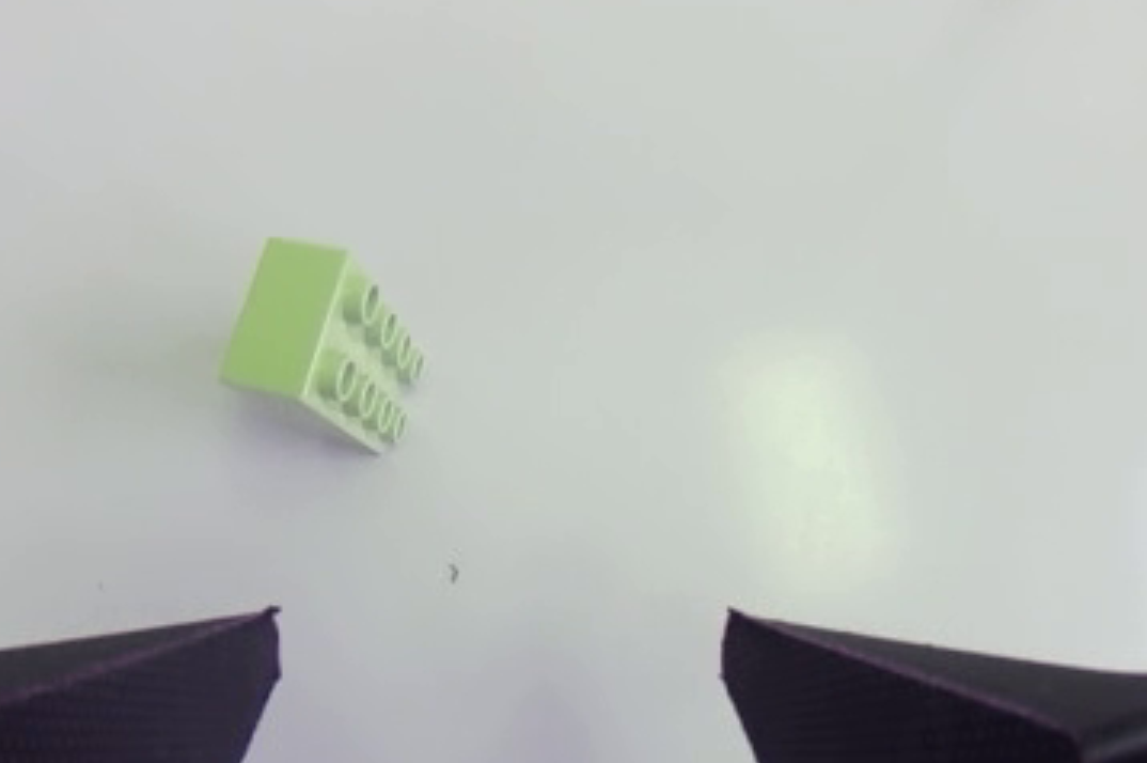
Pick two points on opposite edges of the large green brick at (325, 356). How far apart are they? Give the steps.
Actual size ~ 2.8 cm
Edge pixels: (304, 404), (365, 273)
Apparent size = sqrt((365 - 304)**2 + (404 - 273)**2) = 145 px
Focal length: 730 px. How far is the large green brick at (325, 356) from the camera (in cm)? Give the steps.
Distance = focal length * actual size / apparent size = 730 * 2.8 / 145 = 14.1 cm
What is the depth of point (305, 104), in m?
0.214
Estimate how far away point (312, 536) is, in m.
0.189
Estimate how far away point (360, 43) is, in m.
0.217
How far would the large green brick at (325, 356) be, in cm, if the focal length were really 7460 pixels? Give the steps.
Distance = focal length * actual size / apparent size = 7460 * 2.8 / 145 = 144.1 cm
